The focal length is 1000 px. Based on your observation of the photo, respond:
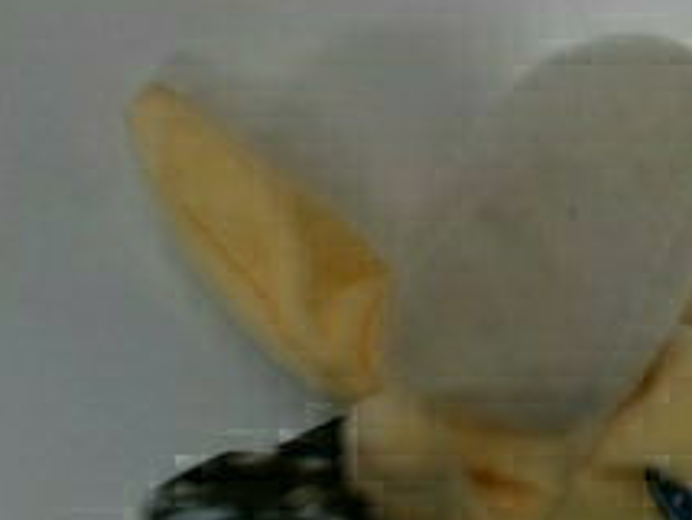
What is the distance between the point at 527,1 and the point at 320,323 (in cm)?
6.9

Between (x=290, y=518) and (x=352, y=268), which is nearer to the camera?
(x=290, y=518)

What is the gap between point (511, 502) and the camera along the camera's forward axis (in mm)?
144

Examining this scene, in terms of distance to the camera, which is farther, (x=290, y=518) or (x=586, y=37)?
(x=586, y=37)

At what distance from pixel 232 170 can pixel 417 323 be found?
0.043 m

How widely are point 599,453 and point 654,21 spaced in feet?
0.264

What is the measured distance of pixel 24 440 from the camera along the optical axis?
7.00 inches

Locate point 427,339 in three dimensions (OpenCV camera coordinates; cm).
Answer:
(1.3, 1.2, 15.6)

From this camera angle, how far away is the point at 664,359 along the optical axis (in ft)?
0.483

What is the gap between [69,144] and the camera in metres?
0.178

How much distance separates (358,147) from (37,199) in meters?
0.058

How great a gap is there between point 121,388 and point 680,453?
0.095 m

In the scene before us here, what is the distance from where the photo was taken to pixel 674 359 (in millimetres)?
146

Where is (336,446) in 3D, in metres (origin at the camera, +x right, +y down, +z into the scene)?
(-0.001, 0.026, 0.139)

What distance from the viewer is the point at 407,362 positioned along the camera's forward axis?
0.512 feet

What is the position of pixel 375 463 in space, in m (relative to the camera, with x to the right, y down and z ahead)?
(0.004, 0.028, 0.138)

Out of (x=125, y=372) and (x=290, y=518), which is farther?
(x=125, y=372)

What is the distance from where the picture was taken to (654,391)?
0.471 ft

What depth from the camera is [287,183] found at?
175mm

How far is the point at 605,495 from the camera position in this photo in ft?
0.478
